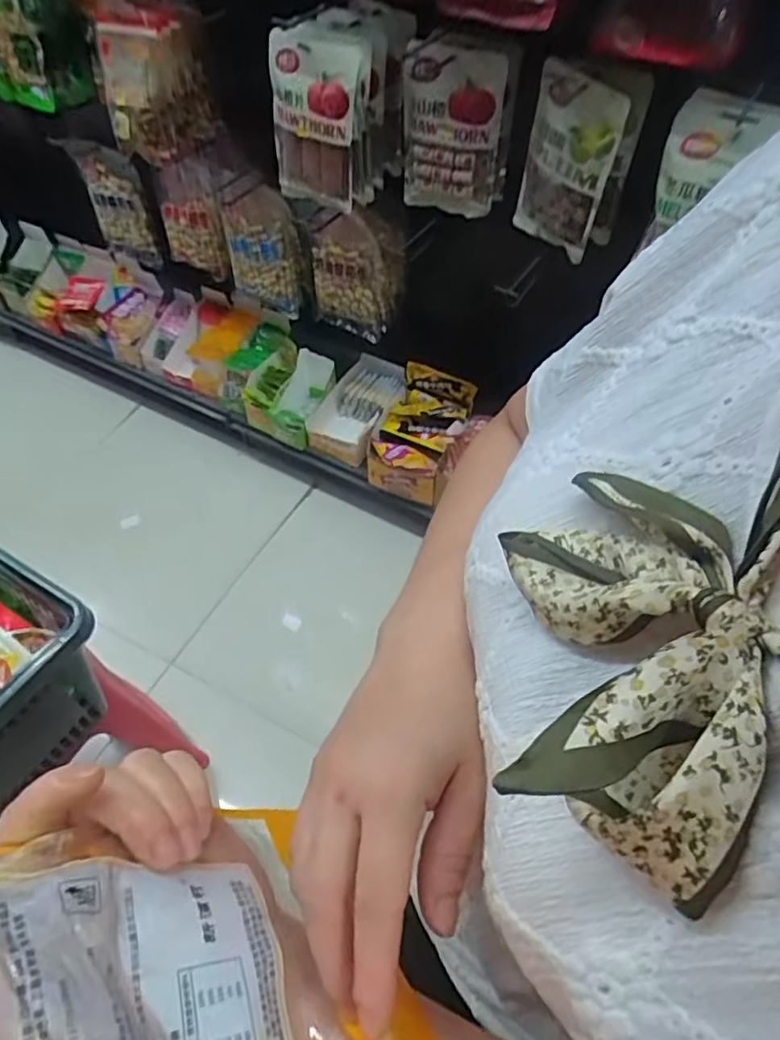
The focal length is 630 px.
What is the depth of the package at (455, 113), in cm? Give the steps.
Endpoints: (465, 33), (442, 212)
Real size ≈ 27.3 cm
Apparent size = √((465 - 442)² + (212 - 33)²) = 180 px
Depth = focal length × real size / apparent size = 630 × 27.3 / 180 = 95.5 cm
